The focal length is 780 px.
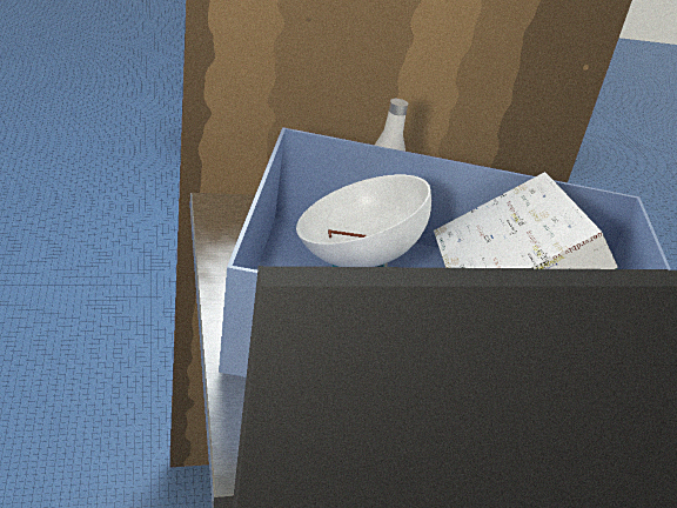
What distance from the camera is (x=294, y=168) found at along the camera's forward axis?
51.63 inches

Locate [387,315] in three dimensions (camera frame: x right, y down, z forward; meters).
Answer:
(0.031, 0.039, 0.493)

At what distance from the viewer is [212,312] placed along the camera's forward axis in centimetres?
114.0

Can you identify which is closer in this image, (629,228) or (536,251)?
(536,251)

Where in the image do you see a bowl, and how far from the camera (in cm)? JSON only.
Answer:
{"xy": [366, 219], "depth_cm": 120.0}

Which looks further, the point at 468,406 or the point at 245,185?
the point at 245,185

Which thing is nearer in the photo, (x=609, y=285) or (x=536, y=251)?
(x=609, y=285)

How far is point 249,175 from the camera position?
1.609m

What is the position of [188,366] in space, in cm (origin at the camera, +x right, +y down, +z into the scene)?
(-35.0, 26.4, 187.4)

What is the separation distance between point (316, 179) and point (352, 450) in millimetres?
802

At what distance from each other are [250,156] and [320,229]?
46.3cm

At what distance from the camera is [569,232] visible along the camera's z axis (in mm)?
1015

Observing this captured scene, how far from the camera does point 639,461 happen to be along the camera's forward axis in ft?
2.112

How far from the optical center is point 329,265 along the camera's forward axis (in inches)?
50.12

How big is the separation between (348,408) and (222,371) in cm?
53.0

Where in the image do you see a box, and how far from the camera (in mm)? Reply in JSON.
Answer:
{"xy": [525, 233], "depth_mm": 1084}

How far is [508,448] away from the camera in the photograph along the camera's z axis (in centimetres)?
59.7

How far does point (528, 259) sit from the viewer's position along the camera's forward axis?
1010 mm

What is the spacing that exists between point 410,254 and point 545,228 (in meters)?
0.318
